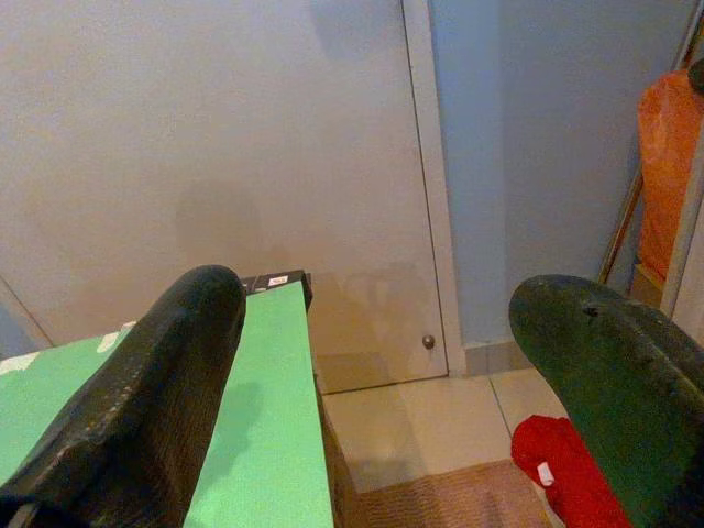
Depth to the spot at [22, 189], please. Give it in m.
The camera is 0.838 meters from the spot at [22, 189].
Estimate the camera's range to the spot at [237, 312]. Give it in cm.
About 9.9 centimeters from the camera.
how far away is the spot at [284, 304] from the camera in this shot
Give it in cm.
Roughly 52.6 centimeters.
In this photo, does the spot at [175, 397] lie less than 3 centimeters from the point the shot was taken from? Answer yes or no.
no
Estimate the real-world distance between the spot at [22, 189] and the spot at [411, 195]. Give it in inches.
My estimate is 29.0 inches.
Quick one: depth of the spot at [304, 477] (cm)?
About 32.2 centimeters.
